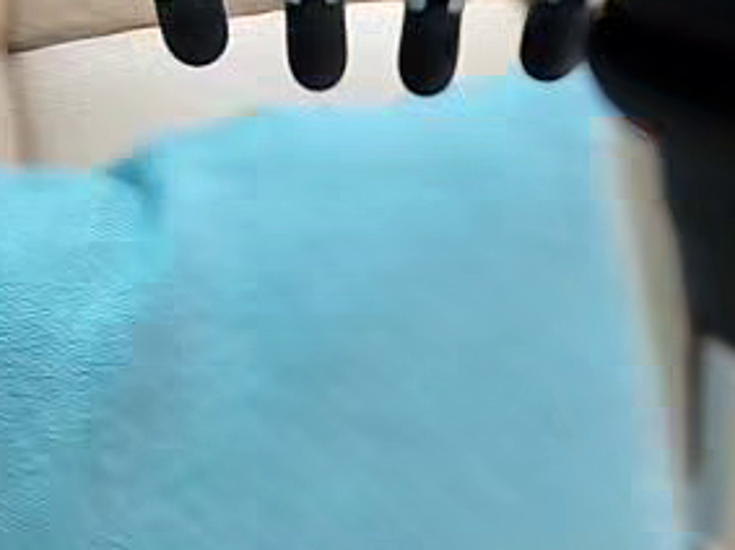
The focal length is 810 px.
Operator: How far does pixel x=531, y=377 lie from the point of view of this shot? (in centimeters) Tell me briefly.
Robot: The depth of pixel x=531, y=377 is 28.7 cm.
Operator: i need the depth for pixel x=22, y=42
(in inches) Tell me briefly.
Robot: In this image, the depth of pixel x=22, y=42 is roughly 16.7 in.
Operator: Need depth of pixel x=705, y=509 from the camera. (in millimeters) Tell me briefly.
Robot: The estimated depth of pixel x=705, y=509 from the camera is 74 mm.
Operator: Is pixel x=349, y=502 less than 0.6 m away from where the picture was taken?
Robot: Yes.
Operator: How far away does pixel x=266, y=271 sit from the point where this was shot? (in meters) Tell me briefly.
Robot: The camera is separated from pixel x=266, y=271 by 0.275 m.
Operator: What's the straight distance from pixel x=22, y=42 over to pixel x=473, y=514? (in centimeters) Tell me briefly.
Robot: Measured in 3D, the distance from pixel x=22, y=42 to pixel x=473, y=514 is 32.4 cm.
